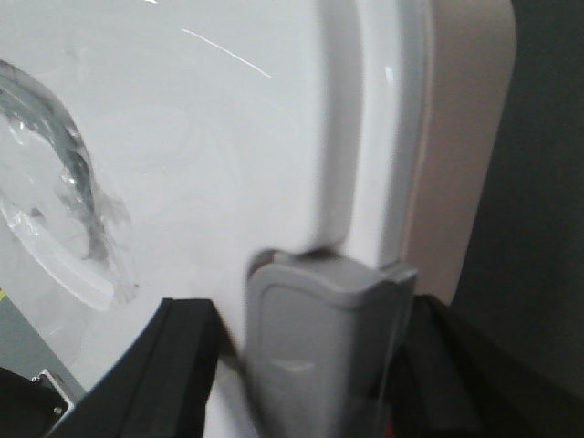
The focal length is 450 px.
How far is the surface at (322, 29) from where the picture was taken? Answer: The camera is 0.07 meters from the surface at (322, 29).
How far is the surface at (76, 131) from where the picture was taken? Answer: The camera is 0.13 meters from the surface at (76, 131).
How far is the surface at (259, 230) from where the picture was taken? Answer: The camera is 0.09 meters from the surface at (259, 230).
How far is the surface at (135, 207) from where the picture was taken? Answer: The camera is 0.12 meters from the surface at (135, 207).
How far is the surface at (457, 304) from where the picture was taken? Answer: The camera is 0.26 meters from the surface at (457, 304).
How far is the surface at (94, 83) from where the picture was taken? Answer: The camera is 0.12 meters from the surface at (94, 83).
